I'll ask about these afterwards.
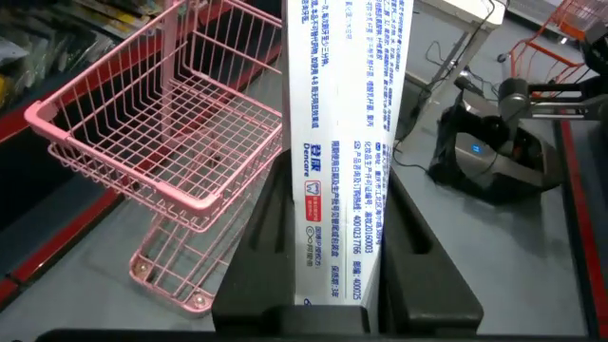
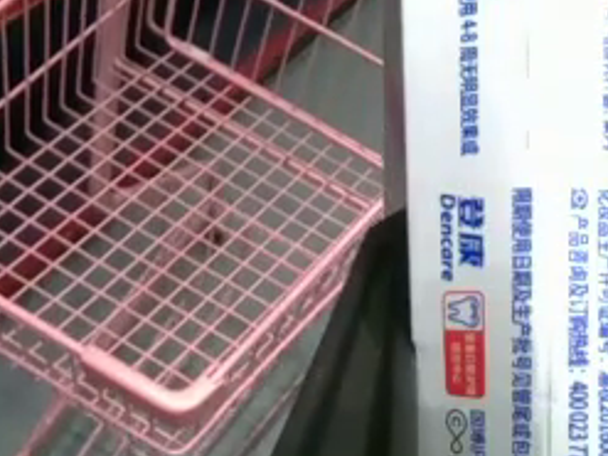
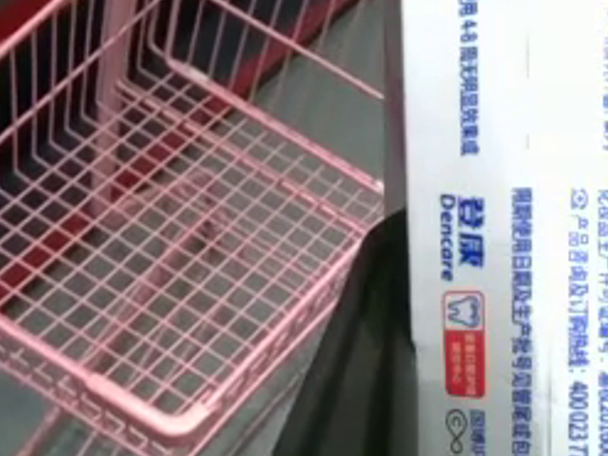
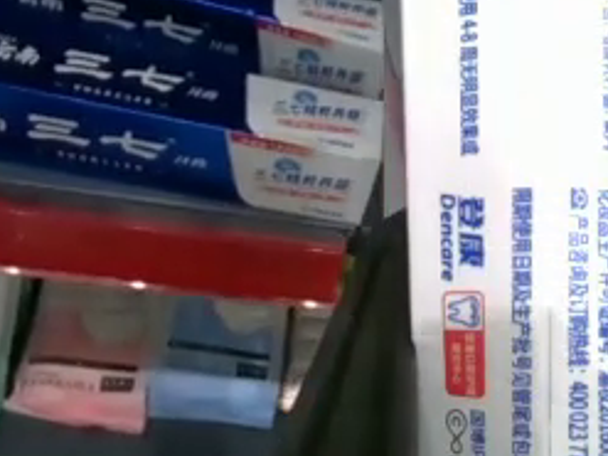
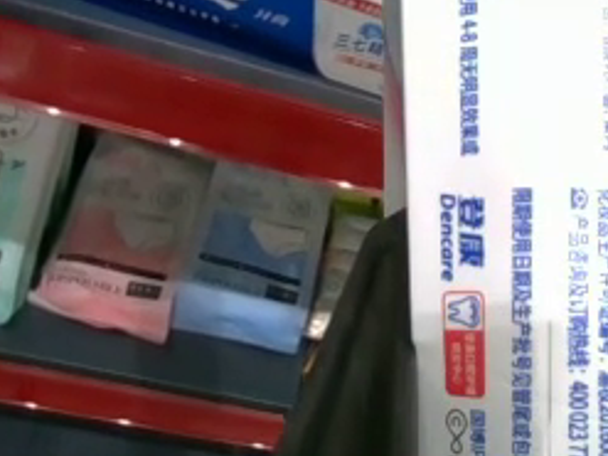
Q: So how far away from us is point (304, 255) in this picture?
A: 0.78m
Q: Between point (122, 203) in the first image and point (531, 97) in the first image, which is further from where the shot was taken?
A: point (531, 97) in the first image
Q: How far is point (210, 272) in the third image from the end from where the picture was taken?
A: 1.41m
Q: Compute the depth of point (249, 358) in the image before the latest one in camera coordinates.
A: 0.78m
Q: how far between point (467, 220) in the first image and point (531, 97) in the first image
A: 0.62m
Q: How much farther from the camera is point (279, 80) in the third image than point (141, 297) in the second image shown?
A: 0.33m
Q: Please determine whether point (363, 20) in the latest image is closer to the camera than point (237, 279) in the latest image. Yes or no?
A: yes
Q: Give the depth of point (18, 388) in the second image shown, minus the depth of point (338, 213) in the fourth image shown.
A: 0.82m
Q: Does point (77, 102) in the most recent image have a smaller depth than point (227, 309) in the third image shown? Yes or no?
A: yes
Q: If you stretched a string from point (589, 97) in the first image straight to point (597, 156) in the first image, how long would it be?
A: 0.89m
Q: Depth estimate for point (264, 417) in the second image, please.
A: 1.25m
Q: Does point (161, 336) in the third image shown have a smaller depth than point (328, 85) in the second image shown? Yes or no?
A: yes
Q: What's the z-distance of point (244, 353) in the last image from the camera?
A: 0.76m
